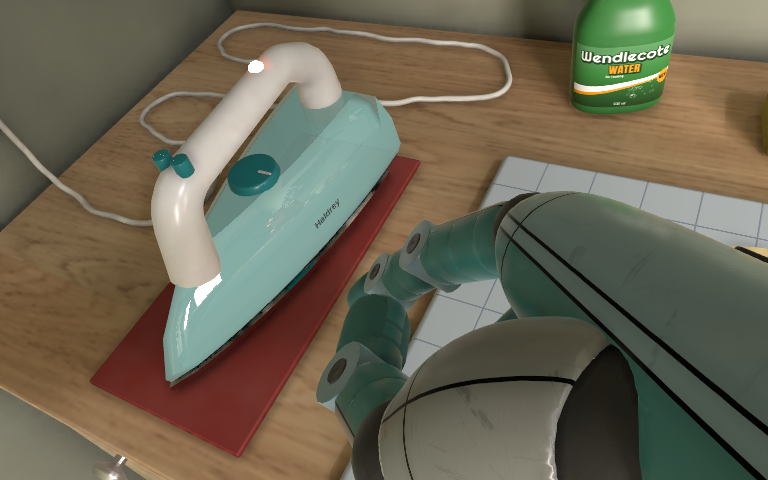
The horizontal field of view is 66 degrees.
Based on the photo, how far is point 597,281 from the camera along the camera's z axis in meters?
0.096

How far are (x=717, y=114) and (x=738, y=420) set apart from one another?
0.546 meters

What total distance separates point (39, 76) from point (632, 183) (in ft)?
1.948

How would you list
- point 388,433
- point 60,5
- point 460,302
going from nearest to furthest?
point 388,433, point 460,302, point 60,5

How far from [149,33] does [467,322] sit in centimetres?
56.1

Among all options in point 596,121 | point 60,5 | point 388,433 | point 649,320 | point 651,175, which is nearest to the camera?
point 649,320

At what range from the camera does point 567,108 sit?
22.36 inches

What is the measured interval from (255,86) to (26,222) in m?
0.345

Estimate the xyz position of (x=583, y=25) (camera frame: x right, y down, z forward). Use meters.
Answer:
(0.168, -0.181, 0.498)

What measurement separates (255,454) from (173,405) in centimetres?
7.7

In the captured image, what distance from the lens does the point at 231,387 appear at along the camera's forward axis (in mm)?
432

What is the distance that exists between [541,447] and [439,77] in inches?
23.28

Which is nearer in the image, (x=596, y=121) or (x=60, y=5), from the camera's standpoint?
(x=596, y=121)

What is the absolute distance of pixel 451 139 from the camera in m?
0.570

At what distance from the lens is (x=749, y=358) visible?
68 millimetres

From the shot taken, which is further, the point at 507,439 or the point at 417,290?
the point at 417,290

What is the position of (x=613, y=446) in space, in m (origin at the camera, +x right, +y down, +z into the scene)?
(0.030, 0.027, 0.079)

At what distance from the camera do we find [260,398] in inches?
16.60

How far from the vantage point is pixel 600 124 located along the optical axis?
0.546 metres

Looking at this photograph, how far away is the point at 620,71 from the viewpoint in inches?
20.14

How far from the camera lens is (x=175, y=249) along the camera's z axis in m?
0.394

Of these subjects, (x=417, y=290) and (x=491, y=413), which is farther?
(x=417, y=290)

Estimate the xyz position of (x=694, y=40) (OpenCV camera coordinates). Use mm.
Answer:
(303, -195, 577)
